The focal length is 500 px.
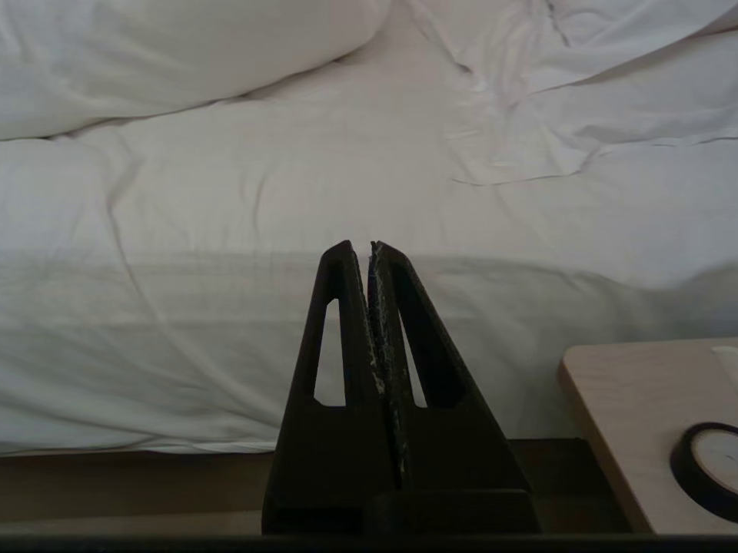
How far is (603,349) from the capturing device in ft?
1.30

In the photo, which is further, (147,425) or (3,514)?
(3,514)

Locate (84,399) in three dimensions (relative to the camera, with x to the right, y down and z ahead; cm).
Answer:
(-26.8, 11.5, 44.5)

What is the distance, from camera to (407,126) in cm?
52.4

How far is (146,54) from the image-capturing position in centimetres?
49.0

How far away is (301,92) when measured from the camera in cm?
60.1

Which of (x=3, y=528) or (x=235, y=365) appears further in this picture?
(x=3, y=528)

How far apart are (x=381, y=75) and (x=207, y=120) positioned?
0.824ft

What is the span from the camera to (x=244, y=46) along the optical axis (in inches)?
20.85

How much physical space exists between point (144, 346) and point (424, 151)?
1.032 ft

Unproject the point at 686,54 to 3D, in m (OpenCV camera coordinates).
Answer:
(0.286, -0.201, 0.469)

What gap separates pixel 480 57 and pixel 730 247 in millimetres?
349

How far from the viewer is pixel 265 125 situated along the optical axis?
52.3 centimetres

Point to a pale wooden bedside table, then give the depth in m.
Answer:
(644, 414), 0.353 m

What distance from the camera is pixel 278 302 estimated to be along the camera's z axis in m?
0.41

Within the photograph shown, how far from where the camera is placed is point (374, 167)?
18.18 inches

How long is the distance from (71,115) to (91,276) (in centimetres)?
20.9
